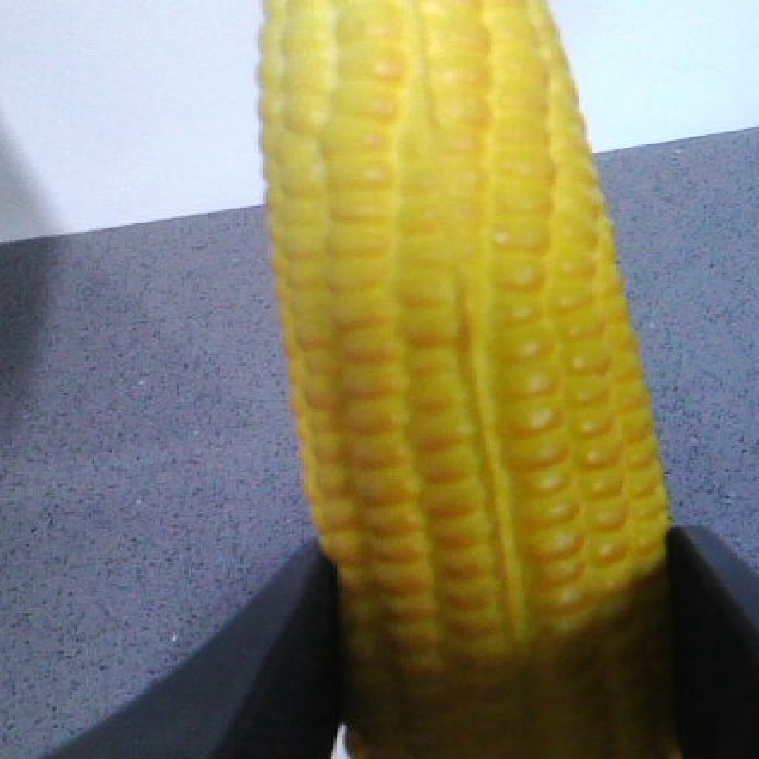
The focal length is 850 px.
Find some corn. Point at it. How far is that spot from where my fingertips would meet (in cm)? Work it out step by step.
Where the fingertips would meet: at (503, 588), depth ≈ 12.0 cm
Corn: at (473, 402), depth ≈ 9.0 cm
Ahead = object depth − fingertip depth = 9.0 − 12.0 = -3.0 cm
Right of the fingertips ≈ -0.3 cm
Down from the fingertips ≈ -2.7 cm
Distance = √(ahead² + right² + down²) = √((-3.0)² + (-0.3)² + (-2.7)²) = 4.0 cm
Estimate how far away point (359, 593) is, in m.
0.096
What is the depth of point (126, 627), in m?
0.454
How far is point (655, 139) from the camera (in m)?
0.609
